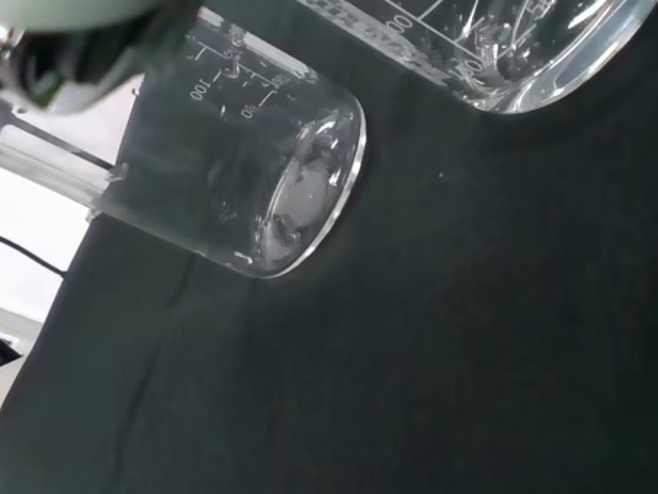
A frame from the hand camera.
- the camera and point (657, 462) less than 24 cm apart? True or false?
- true
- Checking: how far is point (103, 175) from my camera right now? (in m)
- Roughly 0.228 m.
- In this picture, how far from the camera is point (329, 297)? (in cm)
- Roughly 22.6 cm.
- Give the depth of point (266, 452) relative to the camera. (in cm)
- Depth: 21.9 cm.
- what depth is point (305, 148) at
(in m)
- The depth is 0.249 m.
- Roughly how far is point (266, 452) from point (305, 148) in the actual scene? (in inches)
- Around 3.3 in, point to point.
